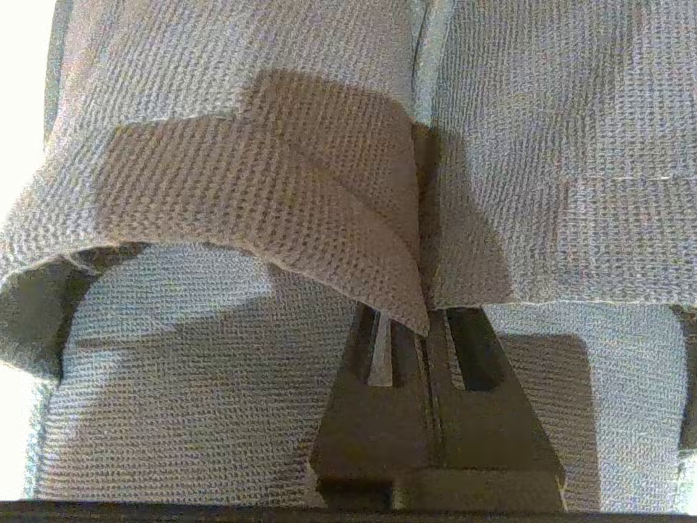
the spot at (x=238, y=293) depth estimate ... 12.6 cm
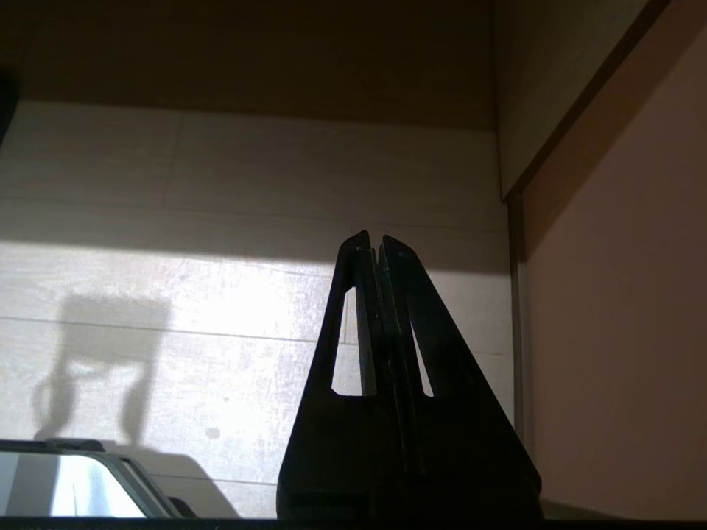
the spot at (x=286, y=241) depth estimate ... 74.7 cm
